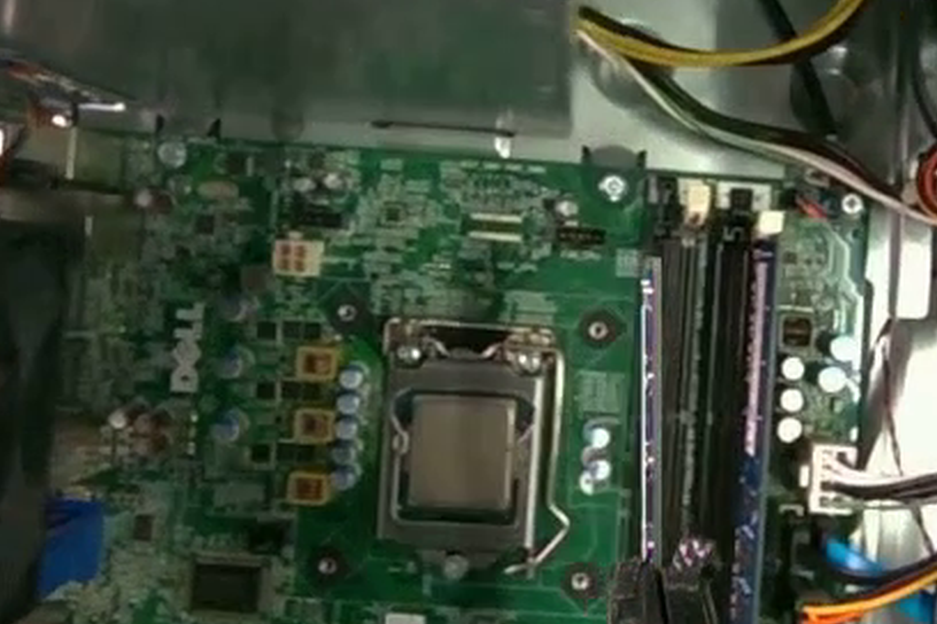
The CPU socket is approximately 2 inches in width.
